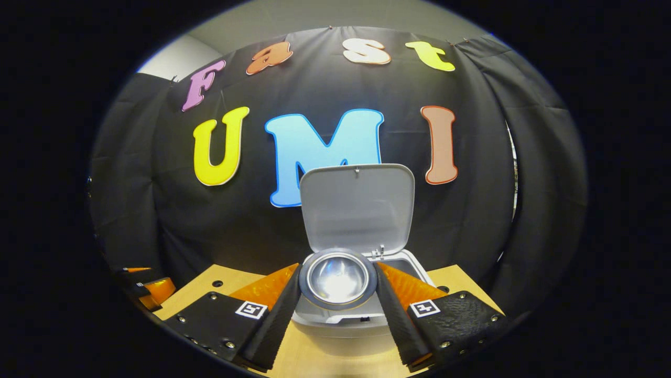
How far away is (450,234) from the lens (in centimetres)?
48.9

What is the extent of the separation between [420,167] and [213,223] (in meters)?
0.769

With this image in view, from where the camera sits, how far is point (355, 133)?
0.431 metres

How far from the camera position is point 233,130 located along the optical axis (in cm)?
45.4

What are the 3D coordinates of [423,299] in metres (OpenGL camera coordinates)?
(0.052, -0.071, -0.070)

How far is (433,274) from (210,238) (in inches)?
36.14

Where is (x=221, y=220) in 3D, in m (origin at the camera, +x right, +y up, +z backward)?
(-0.429, -0.114, -0.513)

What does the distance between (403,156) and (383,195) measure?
25.8 centimetres

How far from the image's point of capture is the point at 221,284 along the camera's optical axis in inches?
17.87

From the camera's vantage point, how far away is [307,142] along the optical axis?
1.437 feet

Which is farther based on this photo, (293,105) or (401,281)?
(293,105)

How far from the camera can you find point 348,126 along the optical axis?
0.429 metres

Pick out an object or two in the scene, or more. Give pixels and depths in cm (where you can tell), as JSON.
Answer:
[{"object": "bin", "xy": [361, 317]}, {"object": "pop can", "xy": [338, 277], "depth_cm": 11.6}]

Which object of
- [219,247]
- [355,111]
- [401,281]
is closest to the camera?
[401,281]

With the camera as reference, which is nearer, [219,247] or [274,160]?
[274,160]

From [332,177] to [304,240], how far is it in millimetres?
327

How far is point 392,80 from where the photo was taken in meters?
0.412

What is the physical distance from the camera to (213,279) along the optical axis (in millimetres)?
471
